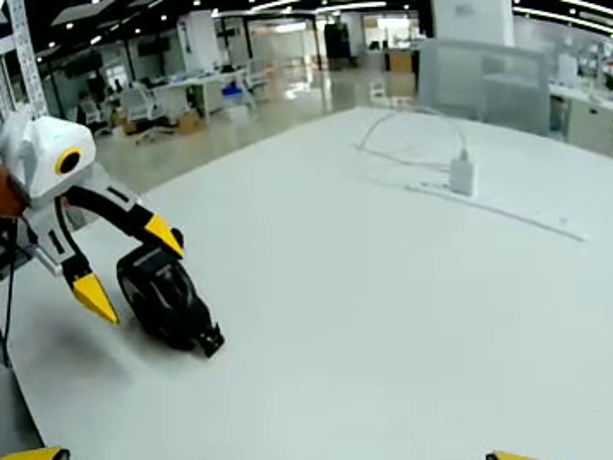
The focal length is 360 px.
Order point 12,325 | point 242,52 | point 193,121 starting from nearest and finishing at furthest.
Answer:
1. point 12,325
2. point 193,121
3. point 242,52

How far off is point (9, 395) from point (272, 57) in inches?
225.16

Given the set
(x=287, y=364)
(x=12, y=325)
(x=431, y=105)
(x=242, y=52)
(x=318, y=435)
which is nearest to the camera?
(x=318, y=435)

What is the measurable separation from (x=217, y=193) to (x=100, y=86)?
546.2 centimetres

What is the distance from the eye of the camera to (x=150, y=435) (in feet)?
0.735

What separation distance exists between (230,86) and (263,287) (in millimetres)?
4931

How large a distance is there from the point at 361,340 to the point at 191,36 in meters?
5.887

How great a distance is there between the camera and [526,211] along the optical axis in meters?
0.470

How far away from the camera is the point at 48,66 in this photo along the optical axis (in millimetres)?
4074

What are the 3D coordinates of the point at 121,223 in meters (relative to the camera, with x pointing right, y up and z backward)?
(-0.173, 0.009, -0.310)

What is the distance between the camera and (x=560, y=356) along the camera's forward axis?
9.83 inches

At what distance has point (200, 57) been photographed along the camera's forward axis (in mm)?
5116

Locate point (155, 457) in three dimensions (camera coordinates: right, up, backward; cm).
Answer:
(-10.7, -16.1, -20.7)

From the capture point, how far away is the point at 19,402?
0.257 metres

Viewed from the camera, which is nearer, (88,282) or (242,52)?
(88,282)

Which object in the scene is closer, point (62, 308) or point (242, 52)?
point (62, 308)

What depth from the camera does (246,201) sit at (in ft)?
1.846

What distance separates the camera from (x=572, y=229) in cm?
42.4

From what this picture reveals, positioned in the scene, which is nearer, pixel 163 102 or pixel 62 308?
pixel 62 308

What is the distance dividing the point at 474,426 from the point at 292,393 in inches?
5.49

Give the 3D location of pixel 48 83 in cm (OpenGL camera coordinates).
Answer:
(-373.7, 234.7, -413.0)

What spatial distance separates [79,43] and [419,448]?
618.6 cm

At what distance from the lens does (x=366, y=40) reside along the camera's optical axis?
5.274 metres
